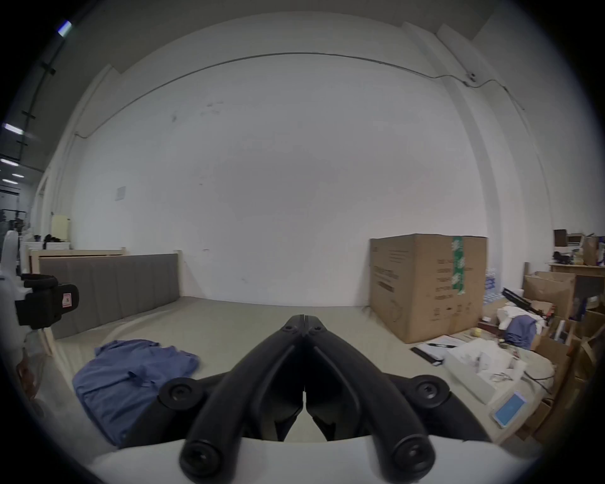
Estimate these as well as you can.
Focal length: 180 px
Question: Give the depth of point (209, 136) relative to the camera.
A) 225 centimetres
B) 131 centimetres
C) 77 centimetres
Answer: B

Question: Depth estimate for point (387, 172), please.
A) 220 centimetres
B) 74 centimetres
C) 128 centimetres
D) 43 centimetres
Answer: C

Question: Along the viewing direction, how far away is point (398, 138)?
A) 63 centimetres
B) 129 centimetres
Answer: B

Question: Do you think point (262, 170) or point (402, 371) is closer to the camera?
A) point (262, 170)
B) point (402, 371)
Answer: B

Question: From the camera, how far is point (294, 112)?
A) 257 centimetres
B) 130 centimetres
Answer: B

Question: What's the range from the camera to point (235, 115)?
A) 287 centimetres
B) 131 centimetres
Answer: B

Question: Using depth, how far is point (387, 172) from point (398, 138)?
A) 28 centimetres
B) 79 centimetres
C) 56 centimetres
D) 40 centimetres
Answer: D

